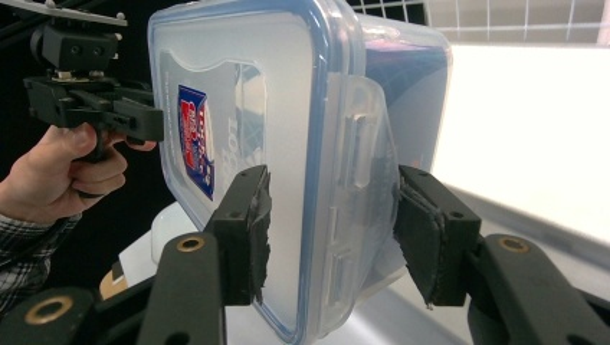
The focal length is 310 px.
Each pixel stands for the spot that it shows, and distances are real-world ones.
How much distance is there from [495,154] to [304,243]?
1.322 ft

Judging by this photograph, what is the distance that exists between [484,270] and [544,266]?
1.1cm

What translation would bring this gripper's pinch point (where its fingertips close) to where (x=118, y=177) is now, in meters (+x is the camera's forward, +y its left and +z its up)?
(0.183, 0.185, 0.004)

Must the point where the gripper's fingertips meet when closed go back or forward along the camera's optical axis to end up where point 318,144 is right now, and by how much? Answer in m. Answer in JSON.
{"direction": "back", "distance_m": 0.031}

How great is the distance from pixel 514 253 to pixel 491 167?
0.393 m

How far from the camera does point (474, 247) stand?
0.072m

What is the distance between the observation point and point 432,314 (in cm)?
29.4

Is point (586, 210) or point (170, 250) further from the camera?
point (586, 210)

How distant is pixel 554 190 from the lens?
348mm

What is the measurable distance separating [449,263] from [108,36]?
301 mm

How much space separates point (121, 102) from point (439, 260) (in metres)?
0.235

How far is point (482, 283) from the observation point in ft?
0.216

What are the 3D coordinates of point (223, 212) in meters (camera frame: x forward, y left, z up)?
(0.072, 0.019, -0.009)

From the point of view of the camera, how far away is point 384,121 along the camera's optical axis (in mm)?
90

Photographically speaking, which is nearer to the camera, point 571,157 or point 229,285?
point 229,285

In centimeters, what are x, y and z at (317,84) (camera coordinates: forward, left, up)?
(7.8, -0.3, 2.2)

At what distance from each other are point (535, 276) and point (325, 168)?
0.164ft

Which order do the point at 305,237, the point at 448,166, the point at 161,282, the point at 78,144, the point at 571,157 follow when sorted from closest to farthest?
the point at 161,282
the point at 305,237
the point at 78,144
the point at 571,157
the point at 448,166

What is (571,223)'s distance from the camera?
30.7 cm

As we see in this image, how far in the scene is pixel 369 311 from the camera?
0.326 m

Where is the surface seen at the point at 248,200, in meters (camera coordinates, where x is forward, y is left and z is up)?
(0.077, 0.014, -0.007)

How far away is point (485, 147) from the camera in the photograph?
0.414m

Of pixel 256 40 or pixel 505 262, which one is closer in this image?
pixel 505 262

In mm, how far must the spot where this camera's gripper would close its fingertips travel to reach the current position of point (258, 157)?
30

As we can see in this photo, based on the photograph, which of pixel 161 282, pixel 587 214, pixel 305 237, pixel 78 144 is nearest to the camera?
pixel 161 282

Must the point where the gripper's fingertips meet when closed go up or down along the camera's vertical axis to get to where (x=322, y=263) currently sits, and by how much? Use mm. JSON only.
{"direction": "down", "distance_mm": 19}

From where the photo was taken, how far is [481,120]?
423mm
